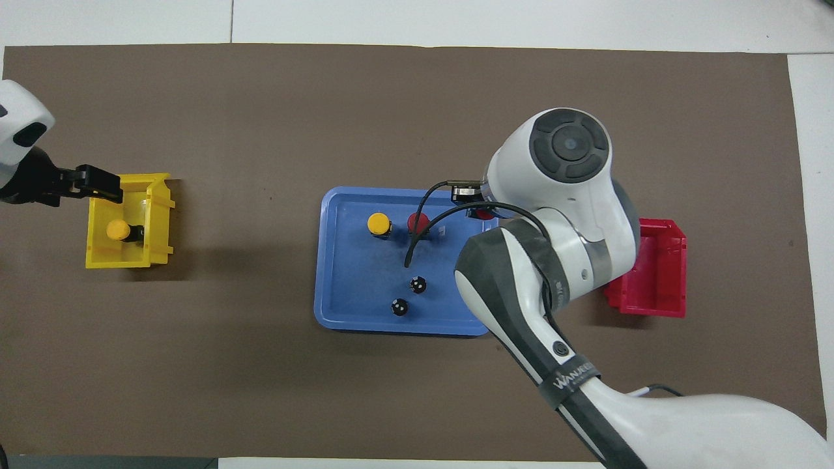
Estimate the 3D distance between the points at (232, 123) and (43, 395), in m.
0.610
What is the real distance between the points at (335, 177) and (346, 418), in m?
0.454
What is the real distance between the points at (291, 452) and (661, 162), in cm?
89.2
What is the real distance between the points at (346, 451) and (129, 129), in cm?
74.9
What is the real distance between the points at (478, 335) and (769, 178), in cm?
65.2
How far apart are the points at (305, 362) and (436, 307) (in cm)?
26.7
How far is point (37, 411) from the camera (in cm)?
81.7
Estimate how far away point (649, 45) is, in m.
0.899
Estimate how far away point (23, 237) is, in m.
0.858
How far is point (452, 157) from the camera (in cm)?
88.0
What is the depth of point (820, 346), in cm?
83.3
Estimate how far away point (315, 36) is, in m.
0.904
